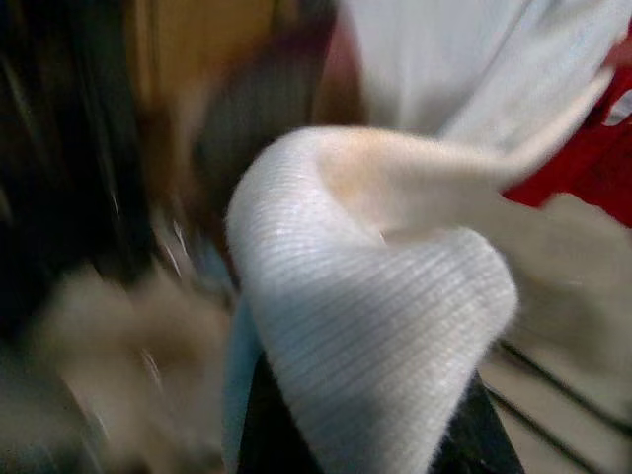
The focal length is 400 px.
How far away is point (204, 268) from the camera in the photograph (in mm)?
896

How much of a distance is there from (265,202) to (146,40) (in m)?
0.69

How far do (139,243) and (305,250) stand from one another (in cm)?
89.8

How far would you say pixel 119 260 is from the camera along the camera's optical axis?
852 mm

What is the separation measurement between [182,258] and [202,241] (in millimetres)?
61

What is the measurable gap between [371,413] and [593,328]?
3.233 ft

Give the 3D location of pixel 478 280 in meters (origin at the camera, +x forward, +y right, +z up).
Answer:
(0.056, 0.023, -0.007)

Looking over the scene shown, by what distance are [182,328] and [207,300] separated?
7.7cm

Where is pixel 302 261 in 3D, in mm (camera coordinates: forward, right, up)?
(57, -2, -4)

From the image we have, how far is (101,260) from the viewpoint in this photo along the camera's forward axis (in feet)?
2.81

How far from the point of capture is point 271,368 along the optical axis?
62 millimetres

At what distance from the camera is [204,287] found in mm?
887

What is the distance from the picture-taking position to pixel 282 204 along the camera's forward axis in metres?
0.06

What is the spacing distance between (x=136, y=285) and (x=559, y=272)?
2.987ft

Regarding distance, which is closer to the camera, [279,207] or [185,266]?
[279,207]

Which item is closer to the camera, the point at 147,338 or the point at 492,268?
the point at 492,268

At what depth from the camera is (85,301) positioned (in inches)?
32.46

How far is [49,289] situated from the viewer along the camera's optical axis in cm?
81.7

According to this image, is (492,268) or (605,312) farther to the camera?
(605,312)

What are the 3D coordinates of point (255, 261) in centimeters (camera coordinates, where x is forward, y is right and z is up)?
(5.8, -0.9, -0.4)

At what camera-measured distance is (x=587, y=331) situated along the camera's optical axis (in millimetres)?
832
